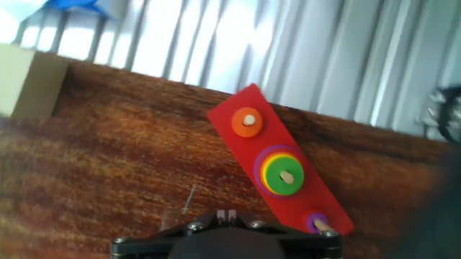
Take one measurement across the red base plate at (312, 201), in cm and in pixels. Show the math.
Real span ≈ 5.5 cm
Edge pixels: (256, 187), (302, 155)
Span in pixels = sqrt((302 - 256)^2 + (187 - 155)^2) = 56 px
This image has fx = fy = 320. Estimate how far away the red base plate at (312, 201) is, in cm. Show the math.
Depth = focal length * real span / span in pixels = 320 * 5.5 / 56 = 31.4 cm
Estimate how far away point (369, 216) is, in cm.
34.0
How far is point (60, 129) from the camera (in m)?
0.339
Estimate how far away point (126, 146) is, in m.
0.339
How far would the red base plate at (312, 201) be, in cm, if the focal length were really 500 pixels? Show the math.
Depth = focal length * real span / span in pixels = 500 * 5.5 / 56 = 49.1 cm
